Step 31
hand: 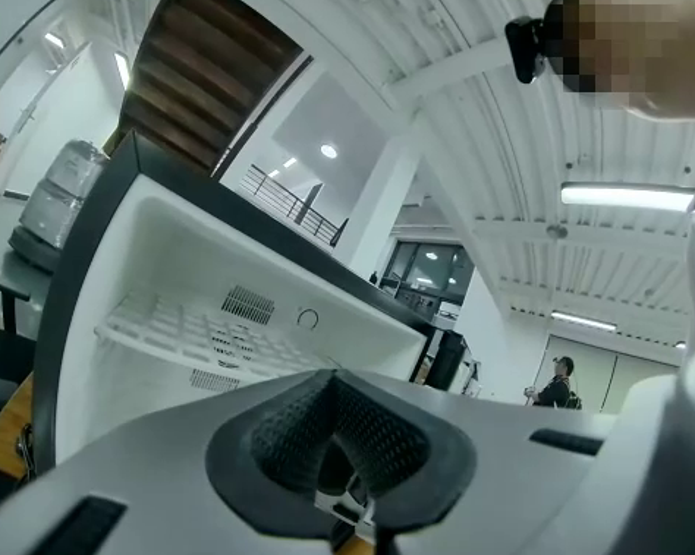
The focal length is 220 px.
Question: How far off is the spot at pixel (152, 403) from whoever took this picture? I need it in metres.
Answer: 0.26

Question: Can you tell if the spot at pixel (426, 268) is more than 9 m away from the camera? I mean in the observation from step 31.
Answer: No

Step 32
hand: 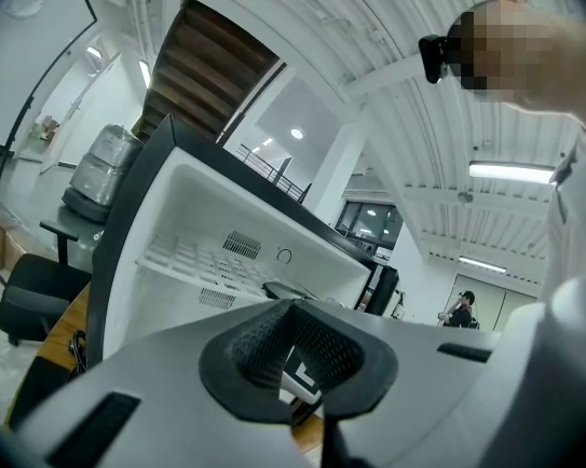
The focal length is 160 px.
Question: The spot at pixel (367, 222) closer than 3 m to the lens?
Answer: No

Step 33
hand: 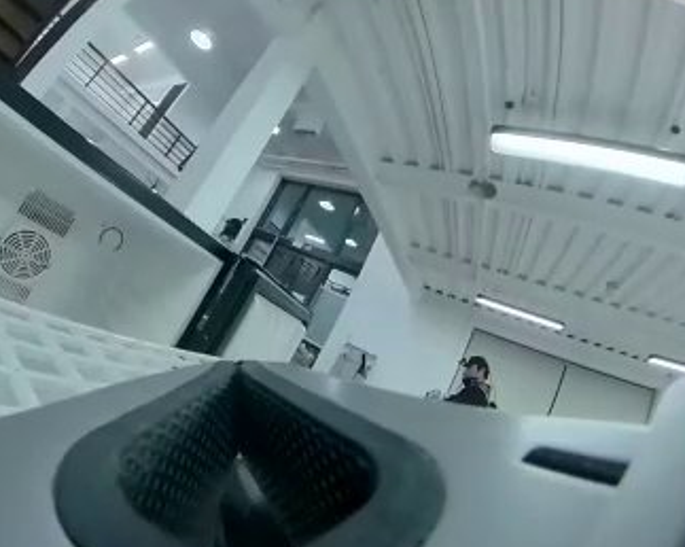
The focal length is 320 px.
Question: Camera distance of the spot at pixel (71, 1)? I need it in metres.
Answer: 1.15

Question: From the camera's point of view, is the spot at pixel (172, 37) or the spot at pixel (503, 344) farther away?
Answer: spot at pixel (503, 344)

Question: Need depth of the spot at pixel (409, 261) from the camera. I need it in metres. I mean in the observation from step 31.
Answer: 5.56

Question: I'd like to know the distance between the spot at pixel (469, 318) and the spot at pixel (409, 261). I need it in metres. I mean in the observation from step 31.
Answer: 2.24

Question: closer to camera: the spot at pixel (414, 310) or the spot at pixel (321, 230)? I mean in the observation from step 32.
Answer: spot at pixel (321, 230)

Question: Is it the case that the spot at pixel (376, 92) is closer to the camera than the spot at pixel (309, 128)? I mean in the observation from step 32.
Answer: Yes

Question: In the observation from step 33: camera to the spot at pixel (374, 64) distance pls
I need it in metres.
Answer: 1.98

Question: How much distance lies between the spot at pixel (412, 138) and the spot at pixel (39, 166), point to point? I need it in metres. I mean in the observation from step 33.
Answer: 2.71

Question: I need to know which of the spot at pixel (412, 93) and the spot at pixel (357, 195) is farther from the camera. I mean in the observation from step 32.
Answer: spot at pixel (357, 195)

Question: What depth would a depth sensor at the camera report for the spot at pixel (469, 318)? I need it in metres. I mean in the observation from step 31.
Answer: 5.49

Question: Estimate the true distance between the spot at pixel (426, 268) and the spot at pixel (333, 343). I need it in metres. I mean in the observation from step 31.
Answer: 5.50

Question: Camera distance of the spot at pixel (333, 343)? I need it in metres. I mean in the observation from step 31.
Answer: 0.44

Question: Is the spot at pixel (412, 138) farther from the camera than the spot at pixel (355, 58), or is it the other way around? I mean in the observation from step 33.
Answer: spot at pixel (412, 138)

